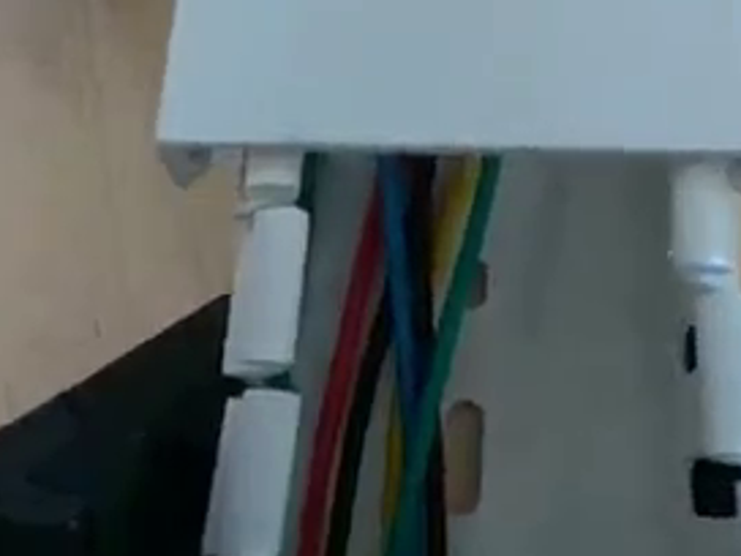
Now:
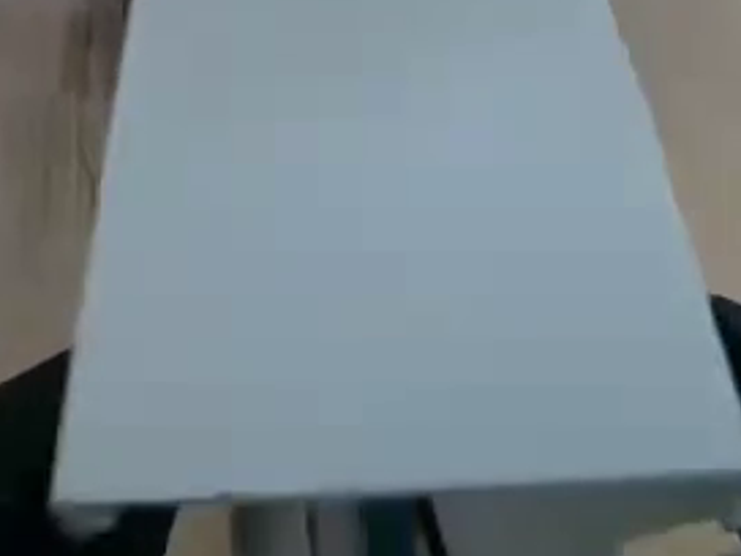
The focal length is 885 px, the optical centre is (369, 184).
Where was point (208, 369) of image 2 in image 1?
moved
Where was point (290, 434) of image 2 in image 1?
moved
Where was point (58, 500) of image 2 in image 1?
on the gripper
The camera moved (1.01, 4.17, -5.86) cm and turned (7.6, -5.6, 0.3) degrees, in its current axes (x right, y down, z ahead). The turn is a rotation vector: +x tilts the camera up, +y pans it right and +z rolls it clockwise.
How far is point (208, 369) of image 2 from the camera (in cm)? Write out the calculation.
In image 1: it moved, so can't triangulate
Depth by eye ≈ 6.7 cm
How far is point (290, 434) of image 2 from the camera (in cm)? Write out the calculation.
In image 1: it moved, so can't triangulate
Depth by eye ≈ 6.3 cm
